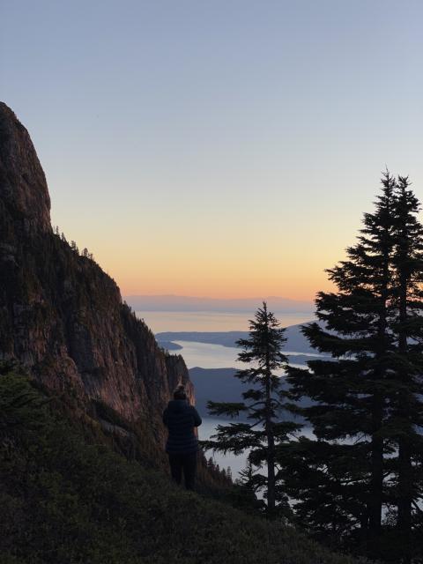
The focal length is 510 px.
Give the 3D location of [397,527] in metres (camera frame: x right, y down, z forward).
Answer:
(5.87, 7.73, 16.16)

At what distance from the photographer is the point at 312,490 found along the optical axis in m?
18.3

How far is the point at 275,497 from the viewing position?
23234mm

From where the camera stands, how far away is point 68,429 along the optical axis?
36.4 feet

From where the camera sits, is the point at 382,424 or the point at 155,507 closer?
the point at 155,507

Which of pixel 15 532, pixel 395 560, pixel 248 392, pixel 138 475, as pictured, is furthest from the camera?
pixel 248 392

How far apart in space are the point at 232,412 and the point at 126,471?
511 inches

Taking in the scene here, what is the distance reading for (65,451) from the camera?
958 cm

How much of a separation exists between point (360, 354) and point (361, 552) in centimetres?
636

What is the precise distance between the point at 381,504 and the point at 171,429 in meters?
9.08

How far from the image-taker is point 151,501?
9.11 meters

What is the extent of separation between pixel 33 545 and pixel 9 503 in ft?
2.69

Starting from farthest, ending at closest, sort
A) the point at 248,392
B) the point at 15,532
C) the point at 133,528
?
the point at 248,392 → the point at 133,528 → the point at 15,532

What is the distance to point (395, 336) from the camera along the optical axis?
697 inches

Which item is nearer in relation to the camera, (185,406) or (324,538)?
(185,406)

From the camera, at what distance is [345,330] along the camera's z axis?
60.4 ft

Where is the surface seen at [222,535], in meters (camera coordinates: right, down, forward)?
(0.19, 4.38, 8.87)

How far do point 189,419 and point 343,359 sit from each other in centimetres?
901

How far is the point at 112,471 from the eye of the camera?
9.88m

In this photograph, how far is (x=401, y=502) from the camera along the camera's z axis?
53.7ft

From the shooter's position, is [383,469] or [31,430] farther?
[383,469]

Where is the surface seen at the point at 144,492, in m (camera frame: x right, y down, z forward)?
(-1.26, 3.91, 9.55)

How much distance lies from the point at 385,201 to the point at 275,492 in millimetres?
13641
